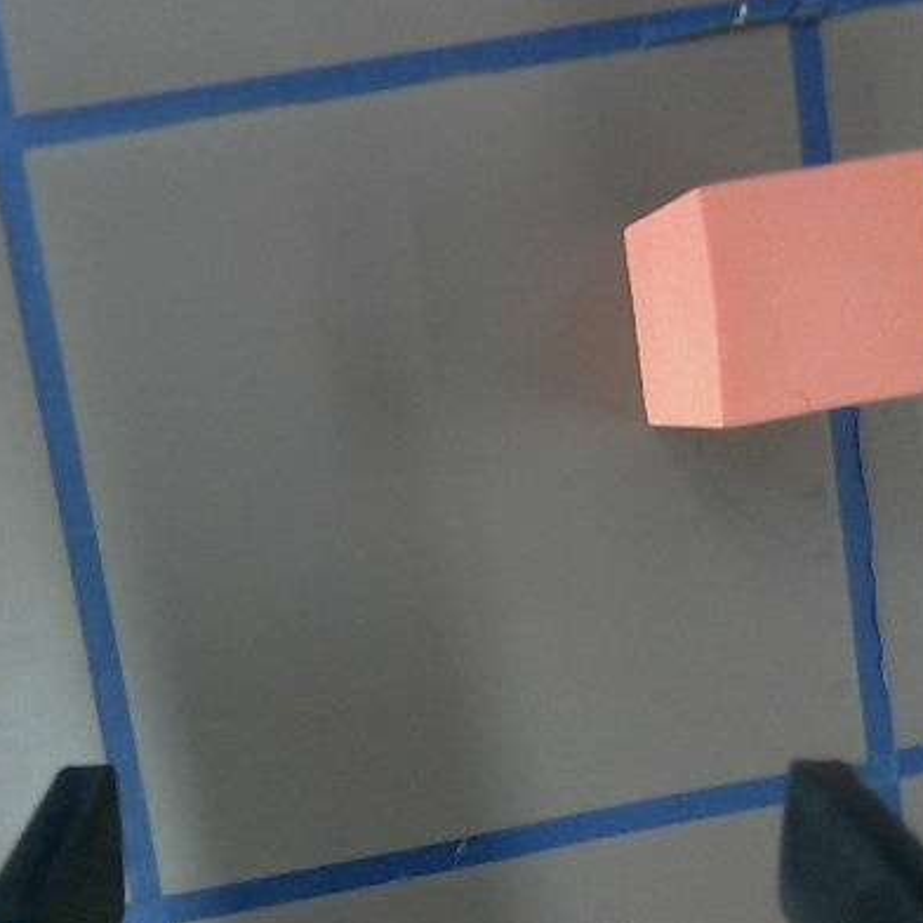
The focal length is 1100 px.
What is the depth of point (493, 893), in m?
0.35
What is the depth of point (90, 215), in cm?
32.5
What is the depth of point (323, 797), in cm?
34.6
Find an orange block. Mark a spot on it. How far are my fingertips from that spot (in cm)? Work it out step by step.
Where the fingertips would meet: at (449, 789), depth ≈ 15.9 cm
Orange block: at (787, 283), depth ≈ 28.0 cm
Ahead = object depth − fingertip depth = 28.0 − 15.9 = 12.1 cm
Right of the fingertips ≈ 9.5 cm
Down from the fingertips ≈ -9.9 cm
Total distance = √(ahead² + right² + down²) = √(12.1² + 9.5² + (-9.9)²) = 18.3 cm
